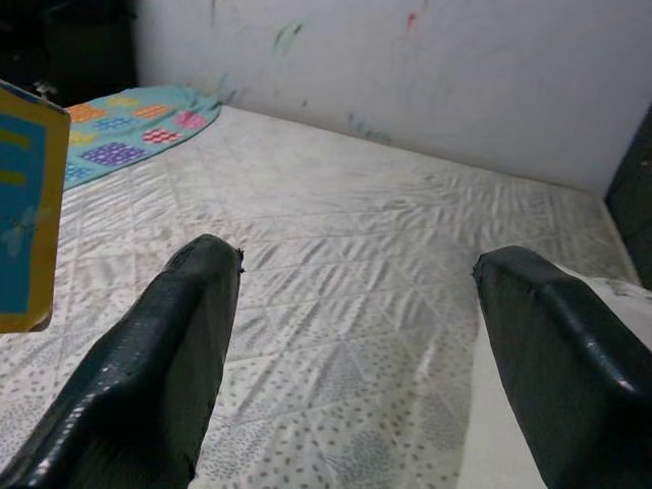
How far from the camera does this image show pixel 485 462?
0.413m

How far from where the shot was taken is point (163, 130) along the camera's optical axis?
1.328m

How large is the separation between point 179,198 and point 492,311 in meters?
0.962

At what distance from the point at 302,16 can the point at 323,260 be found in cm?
100.8

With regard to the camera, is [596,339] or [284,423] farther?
[284,423]

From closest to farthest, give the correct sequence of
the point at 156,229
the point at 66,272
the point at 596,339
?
the point at 596,339
the point at 66,272
the point at 156,229

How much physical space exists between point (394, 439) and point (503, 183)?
3.157ft

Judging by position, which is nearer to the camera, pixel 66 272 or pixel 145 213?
pixel 66 272

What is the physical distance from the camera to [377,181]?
3.860 ft

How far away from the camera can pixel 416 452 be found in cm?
51.1

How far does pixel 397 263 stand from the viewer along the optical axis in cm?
84.6

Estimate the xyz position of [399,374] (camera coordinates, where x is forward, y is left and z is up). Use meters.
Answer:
(0.608, -0.111, -0.197)

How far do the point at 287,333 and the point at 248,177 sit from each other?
0.580 meters

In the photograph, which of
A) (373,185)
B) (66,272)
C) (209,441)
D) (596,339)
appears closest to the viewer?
(596,339)

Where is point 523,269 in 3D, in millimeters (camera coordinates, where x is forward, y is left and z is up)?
(85, -41, -6)

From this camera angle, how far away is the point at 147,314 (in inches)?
2.54

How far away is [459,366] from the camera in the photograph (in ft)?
2.093

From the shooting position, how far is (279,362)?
23.59 inches

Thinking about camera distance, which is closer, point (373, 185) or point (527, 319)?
point (527, 319)

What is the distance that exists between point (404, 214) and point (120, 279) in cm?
64.4

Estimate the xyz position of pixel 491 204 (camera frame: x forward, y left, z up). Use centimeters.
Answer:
(112.6, -45.4, 9.8)

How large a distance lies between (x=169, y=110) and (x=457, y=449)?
1379mm

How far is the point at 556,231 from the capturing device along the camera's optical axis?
1.032 m
